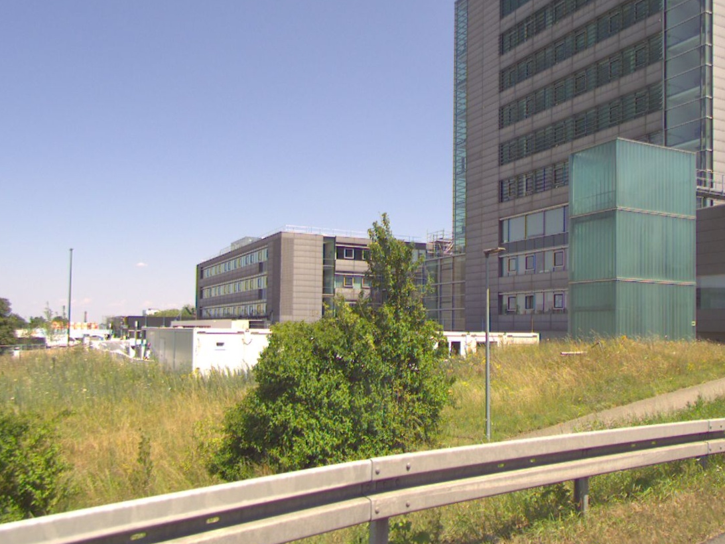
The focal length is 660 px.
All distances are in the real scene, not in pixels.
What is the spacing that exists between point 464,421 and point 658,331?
17473mm

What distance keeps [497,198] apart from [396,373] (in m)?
50.3

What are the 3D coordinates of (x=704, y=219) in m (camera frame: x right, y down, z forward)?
(22.16, -3.25, 43.00)

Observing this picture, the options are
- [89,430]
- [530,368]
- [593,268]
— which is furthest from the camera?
[593,268]

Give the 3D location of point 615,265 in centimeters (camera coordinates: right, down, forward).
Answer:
(1261, -27, 3289)

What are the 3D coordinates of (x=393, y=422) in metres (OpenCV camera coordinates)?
(0.77, 3.58, 16.04)

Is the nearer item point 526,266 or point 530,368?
point 530,368

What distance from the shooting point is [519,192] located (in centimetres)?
6205

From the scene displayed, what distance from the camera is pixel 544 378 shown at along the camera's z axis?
2508cm

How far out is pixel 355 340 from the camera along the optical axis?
1603 centimetres

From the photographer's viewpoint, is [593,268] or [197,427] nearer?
[197,427]

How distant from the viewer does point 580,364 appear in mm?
28410

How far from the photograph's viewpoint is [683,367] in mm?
26956

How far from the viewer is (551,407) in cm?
2171

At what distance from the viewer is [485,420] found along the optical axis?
64.0 feet

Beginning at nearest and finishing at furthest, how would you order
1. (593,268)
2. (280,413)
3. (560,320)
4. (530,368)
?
(280,413) < (530,368) < (593,268) < (560,320)

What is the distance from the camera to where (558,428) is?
1873 centimetres

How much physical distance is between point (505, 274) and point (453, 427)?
45.1 meters

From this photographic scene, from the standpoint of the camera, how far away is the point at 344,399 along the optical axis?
1560cm

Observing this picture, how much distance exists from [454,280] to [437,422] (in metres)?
52.8

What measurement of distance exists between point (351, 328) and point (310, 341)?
1113 millimetres

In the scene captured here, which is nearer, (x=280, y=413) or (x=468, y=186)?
(x=280, y=413)

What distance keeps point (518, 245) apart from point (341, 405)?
49.1m
